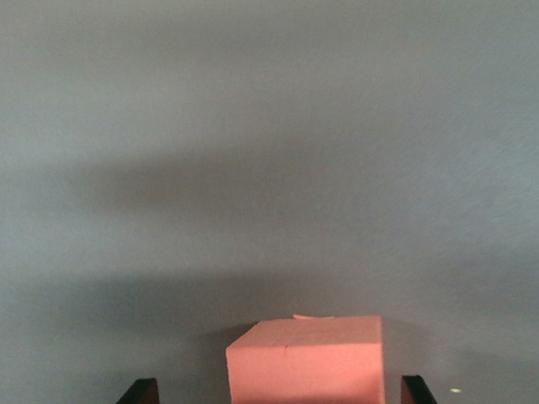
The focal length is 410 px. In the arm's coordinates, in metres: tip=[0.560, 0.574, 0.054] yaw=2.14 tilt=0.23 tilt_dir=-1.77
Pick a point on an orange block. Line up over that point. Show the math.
Orange block: at (306, 401)
Spot straight below the gripper: (280, 383)
Gap right in the image: about 0.012 m
Gap up in the image: about -0.004 m
Image right, in the arm's axes = (cos(yaw), sin(yaw)) = (cos(2.14), sin(2.14)) = (-0.539, 0.842)
Image up, in the arm's axes = (-sin(yaw), cos(yaw)) = (-0.842, -0.539)
Move = gap right * image right + gap up * image up = 0.012 * (-0.539, 0.842) + (-0.004) * (-0.842, -0.539) = (-0.003, 0.012) m
Goal = tip + move = (0.560, 0.574) + (-0.003, 0.012) = (0.557, 0.586) m
Length of the move = sqrt((-0.003)^2 + 0.012^2) = 0.012 m
Lined up before the move (within 0.02 m)? 0.012 < 0.02, so yes
